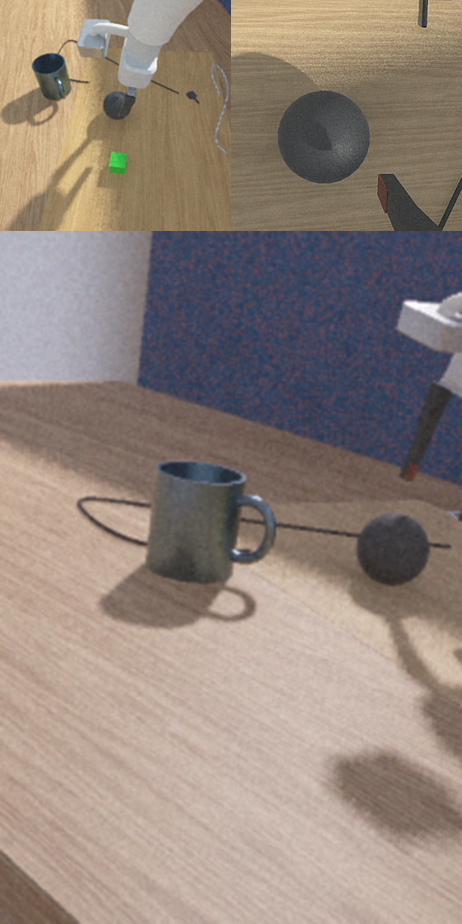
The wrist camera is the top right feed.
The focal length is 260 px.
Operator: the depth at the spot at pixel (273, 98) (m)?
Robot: 0.213 m
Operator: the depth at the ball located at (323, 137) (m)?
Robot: 0.159 m
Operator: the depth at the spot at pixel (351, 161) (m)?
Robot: 0.169 m
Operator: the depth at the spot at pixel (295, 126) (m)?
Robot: 0.164 m
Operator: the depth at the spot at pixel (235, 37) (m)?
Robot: 0.202 m
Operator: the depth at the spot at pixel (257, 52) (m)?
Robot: 0.208 m
